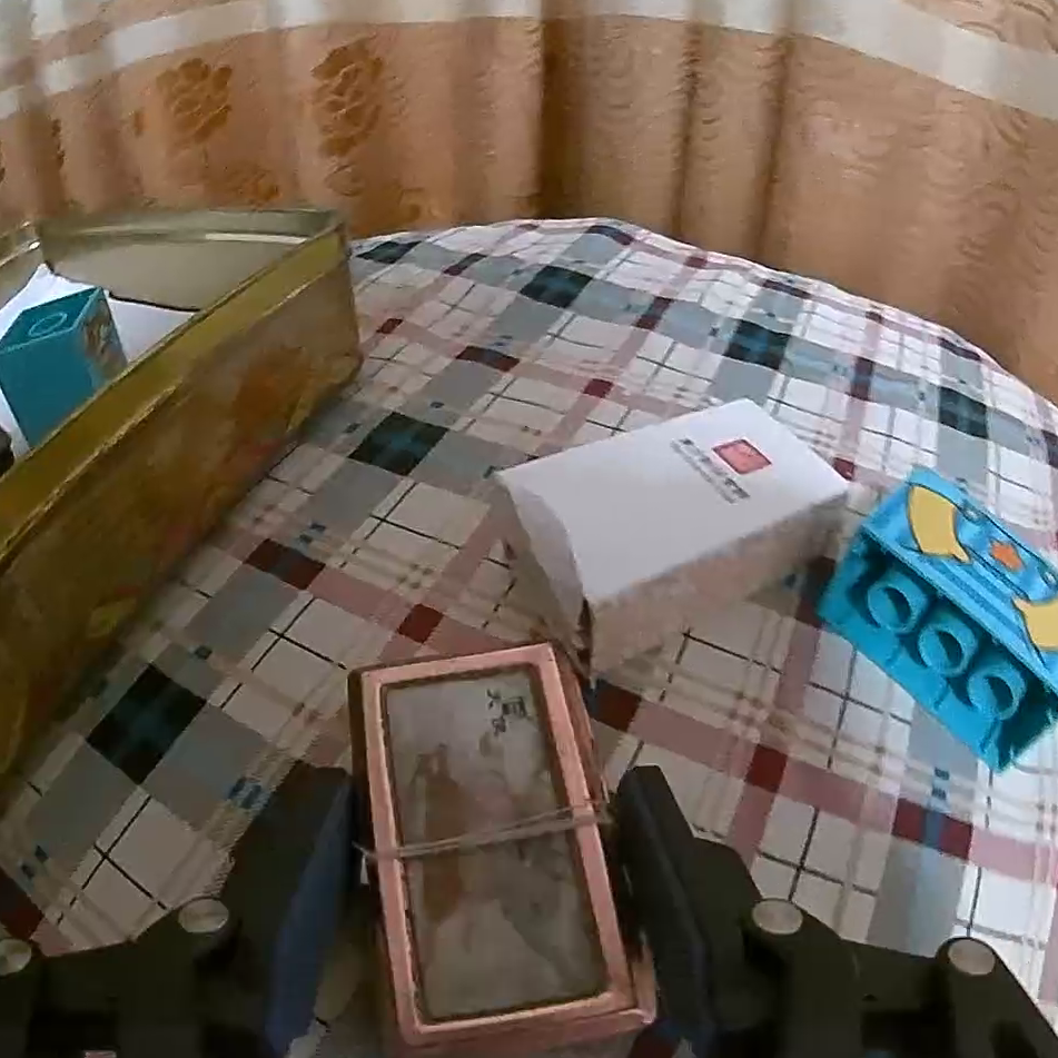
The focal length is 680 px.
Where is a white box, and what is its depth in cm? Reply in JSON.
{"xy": [672, 511], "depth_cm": 14.1}
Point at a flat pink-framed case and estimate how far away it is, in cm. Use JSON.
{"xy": [494, 833], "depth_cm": 10.7}
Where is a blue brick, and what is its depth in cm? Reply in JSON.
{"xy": [967, 622], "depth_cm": 12.1}
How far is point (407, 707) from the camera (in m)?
0.122
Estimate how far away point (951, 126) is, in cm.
19.8
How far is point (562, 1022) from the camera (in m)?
0.087
